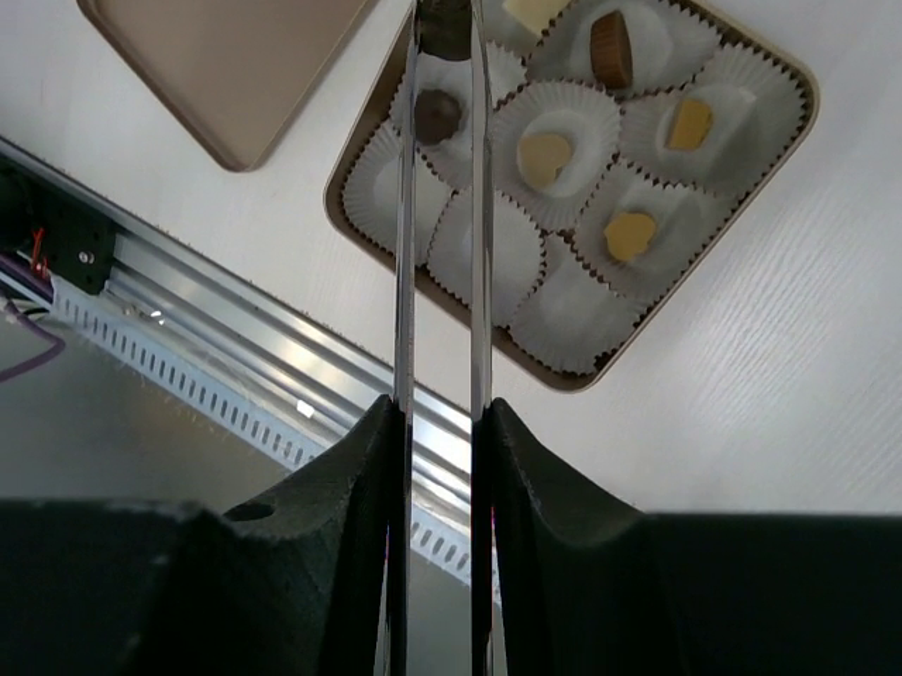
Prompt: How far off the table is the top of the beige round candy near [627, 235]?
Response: 2.1 cm

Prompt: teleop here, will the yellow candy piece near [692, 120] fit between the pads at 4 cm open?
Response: yes

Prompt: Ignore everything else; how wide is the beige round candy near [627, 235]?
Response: 2.6 cm

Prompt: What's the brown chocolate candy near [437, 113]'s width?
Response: 2.6 cm

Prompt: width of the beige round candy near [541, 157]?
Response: 2.7 cm

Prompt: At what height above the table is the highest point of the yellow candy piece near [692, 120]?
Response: 2.4 cm

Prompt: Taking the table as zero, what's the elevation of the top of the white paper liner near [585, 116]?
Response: 3.0 cm

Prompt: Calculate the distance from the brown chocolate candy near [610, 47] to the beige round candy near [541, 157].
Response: 6.2 cm

